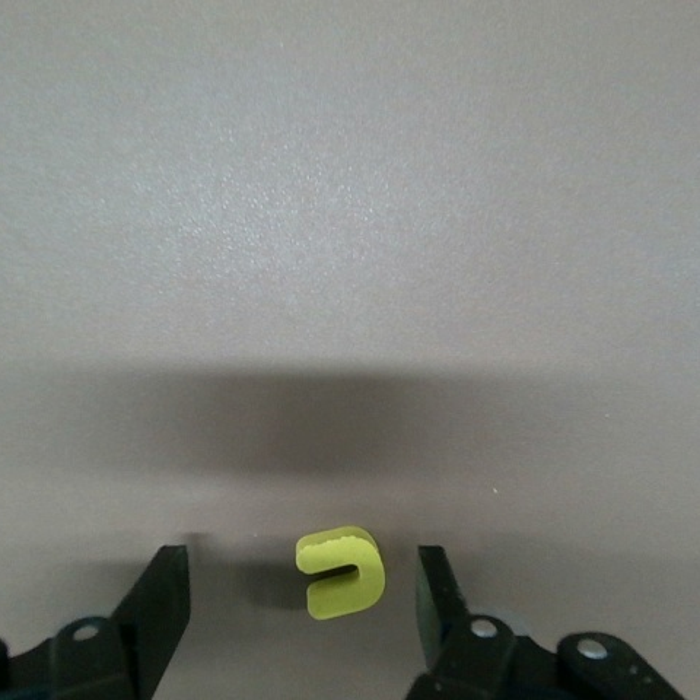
<question>For a straight-on approach to the yellow arch near (341, 570), what lateral and vertical repositioning does the gripper need first (mm)?</question>
<answer>right by 12 millimeters, then down by 2 millimeters</answer>
